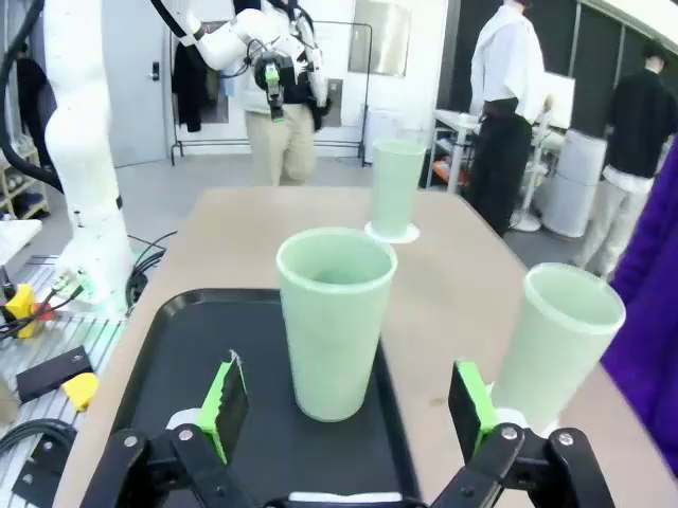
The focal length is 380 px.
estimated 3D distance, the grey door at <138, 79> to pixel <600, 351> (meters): 4.190
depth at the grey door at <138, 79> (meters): 3.188
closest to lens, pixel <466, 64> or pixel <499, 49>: pixel <499, 49>
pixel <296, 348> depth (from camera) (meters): 0.290
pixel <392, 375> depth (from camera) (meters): 0.388
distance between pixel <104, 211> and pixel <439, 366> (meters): 0.614
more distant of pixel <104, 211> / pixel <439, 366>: pixel <104, 211>
